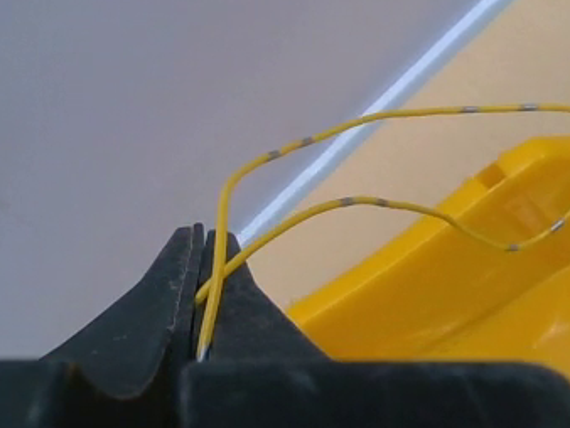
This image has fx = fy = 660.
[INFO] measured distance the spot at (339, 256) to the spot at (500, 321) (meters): 0.083
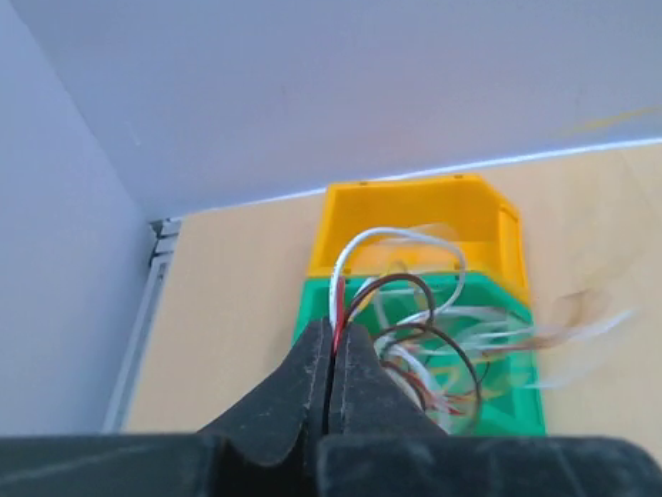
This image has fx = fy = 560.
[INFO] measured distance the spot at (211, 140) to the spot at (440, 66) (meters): 0.257
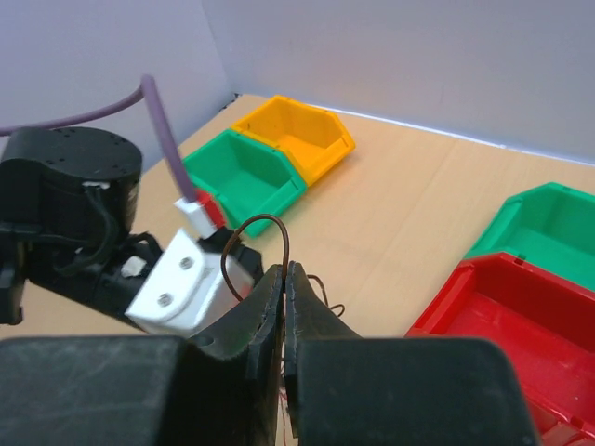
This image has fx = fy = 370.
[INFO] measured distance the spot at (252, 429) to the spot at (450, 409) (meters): 0.047
